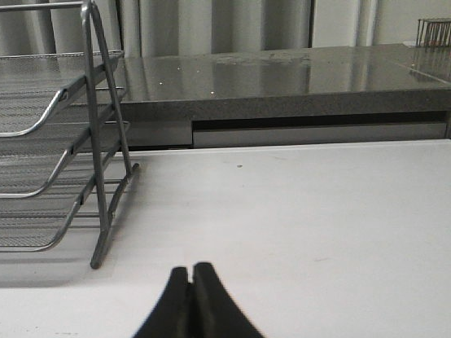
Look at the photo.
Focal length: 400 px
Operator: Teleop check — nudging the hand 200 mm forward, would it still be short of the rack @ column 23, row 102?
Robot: Yes.
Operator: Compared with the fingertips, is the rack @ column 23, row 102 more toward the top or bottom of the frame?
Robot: Top.
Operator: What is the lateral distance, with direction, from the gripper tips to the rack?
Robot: Left 203 mm.
